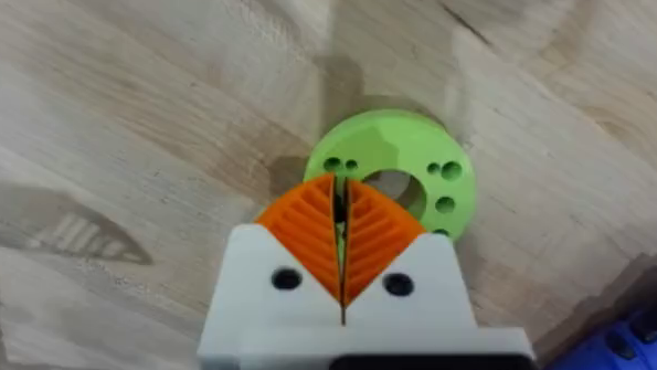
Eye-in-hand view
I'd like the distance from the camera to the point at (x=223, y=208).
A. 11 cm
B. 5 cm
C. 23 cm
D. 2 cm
C
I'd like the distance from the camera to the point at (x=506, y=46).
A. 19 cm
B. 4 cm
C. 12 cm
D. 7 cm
A
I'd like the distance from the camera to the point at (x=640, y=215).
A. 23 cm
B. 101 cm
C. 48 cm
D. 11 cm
A
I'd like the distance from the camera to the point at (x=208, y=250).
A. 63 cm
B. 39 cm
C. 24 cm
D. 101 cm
C
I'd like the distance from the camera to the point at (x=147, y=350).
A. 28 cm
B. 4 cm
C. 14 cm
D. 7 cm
A
